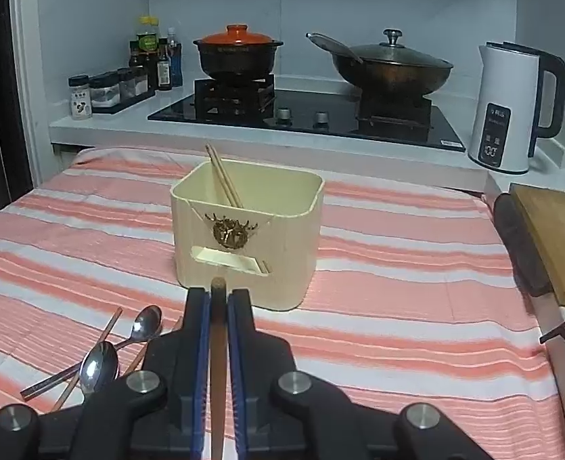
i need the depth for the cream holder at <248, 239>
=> 439 mm
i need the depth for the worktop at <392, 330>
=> 450 mm
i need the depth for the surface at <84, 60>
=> 995 mm
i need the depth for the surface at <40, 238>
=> 560 mm
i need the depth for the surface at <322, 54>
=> 1259 mm
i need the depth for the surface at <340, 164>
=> 804 mm
